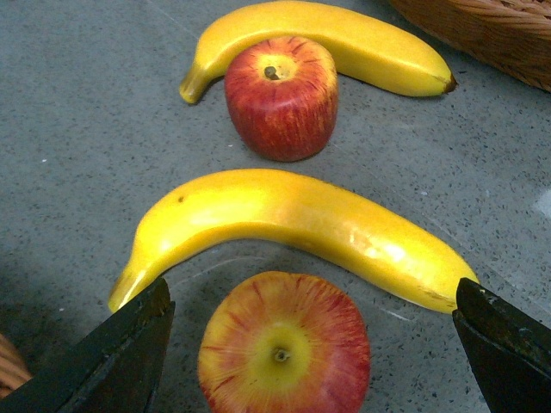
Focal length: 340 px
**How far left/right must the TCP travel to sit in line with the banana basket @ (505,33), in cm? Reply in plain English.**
The arm's lateral step to align the jaws with the banana basket @ (505,33) is 14.4 cm right.

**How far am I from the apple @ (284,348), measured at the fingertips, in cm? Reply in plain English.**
The gap between the jaw tips and the apple @ (284,348) is about 3.8 cm.

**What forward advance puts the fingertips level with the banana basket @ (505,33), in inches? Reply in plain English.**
The remaining forward travel before the fingers are even with the banana basket @ (505,33) is 6.9 in.

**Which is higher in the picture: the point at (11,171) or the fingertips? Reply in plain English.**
In the picture, the point at (11,171) appears higher than the fingertips.

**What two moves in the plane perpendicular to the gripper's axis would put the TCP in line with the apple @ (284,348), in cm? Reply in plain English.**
The in-plane displacement from the gripper axis to the apple @ (284,348) amounts to 0.6 cm left and 3.7 cm down.

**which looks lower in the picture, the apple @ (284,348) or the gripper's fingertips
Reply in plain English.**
The apple @ (284,348) is lower in the picture.

